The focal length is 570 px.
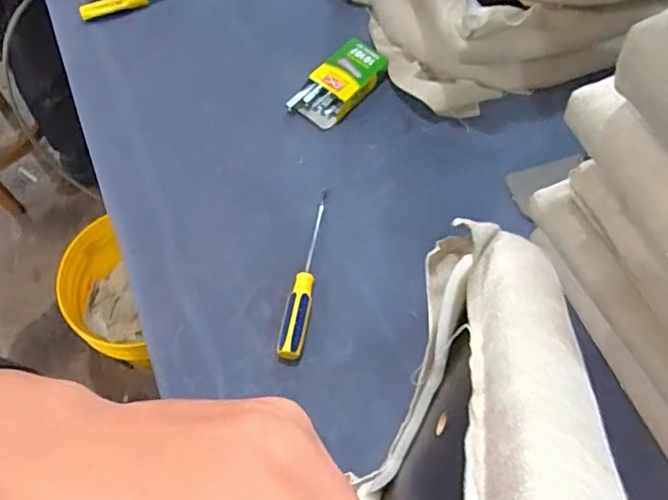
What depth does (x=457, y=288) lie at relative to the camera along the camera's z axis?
466 mm

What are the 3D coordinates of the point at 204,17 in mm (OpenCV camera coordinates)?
(-228, -410, 989)

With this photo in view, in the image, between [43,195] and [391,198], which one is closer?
[391,198]

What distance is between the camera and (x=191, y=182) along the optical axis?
82.0 cm

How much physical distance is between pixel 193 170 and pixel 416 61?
0.387 metres

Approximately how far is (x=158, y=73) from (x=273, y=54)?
193 millimetres

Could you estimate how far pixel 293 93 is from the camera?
0.870 m

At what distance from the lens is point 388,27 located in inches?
36.30

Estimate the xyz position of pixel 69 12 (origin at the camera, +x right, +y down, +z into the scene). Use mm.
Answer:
(-459, -413, 968)

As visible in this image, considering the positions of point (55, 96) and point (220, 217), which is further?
point (55, 96)

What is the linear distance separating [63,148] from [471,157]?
3.949 ft

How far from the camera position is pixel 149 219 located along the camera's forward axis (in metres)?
0.808

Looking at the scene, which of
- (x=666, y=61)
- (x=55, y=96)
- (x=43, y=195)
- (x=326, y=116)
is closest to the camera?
(x=666, y=61)

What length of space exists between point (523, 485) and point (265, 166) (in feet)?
2.141

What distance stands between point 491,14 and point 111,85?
1.948 ft

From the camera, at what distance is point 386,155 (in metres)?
0.844

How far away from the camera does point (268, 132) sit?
0.855 metres

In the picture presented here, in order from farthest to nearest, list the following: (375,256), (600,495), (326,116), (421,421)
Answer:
(326,116)
(375,256)
(421,421)
(600,495)

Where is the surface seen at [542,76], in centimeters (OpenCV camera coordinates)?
(30.8, -25.7, 84.9)

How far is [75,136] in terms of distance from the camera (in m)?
1.542

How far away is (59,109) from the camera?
1453mm

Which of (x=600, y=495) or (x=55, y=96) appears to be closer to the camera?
(x=600, y=495)

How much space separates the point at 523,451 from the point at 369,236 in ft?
1.795
